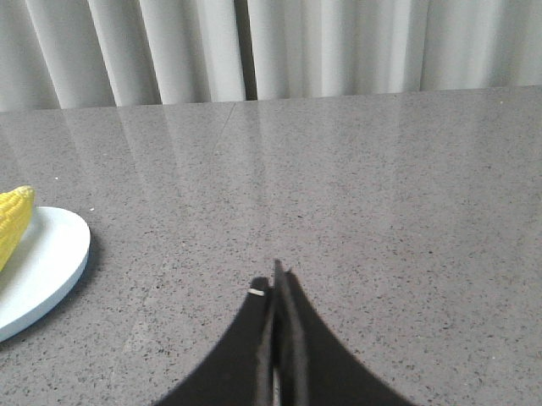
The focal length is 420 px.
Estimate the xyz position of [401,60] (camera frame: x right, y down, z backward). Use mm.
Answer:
(219, -218, -688)

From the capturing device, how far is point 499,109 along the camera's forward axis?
0.610 meters

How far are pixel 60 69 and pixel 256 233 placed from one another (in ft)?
1.829

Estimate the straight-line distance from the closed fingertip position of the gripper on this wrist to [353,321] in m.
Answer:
0.206

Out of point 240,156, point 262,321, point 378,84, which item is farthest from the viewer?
point 378,84

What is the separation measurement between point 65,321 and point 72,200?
19.6 centimetres

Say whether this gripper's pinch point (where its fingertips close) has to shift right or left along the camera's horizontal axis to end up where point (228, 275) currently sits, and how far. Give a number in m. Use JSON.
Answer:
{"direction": "left", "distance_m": 0.037}

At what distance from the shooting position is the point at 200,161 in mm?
548

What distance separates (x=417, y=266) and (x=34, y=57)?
747mm

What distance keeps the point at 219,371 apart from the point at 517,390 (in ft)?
0.835

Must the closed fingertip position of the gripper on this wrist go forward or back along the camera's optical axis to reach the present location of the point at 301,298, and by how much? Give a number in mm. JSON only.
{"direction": "back", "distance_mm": 18}

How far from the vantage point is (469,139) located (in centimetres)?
53.5

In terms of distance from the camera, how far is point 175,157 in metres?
0.562

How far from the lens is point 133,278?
14.24 inches

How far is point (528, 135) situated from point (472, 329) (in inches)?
13.68

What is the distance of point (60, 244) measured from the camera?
0.402 meters

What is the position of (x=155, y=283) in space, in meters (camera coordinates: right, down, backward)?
(-0.096, 0.077, -0.354)

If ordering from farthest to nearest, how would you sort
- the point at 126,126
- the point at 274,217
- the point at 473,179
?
1. the point at 126,126
2. the point at 473,179
3. the point at 274,217

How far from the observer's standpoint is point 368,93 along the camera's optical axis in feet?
2.422

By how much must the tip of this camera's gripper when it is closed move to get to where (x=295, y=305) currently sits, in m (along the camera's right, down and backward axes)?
(0.003, -0.007, 0.023)

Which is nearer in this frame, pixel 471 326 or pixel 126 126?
pixel 471 326

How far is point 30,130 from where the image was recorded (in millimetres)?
694

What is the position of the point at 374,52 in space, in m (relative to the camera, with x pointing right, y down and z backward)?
(0.177, -0.235, -0.699)

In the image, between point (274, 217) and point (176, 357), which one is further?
point (274, 217)

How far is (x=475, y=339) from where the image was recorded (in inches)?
11.13

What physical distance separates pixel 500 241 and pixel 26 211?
1.437ft

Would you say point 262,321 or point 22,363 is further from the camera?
point 22,363
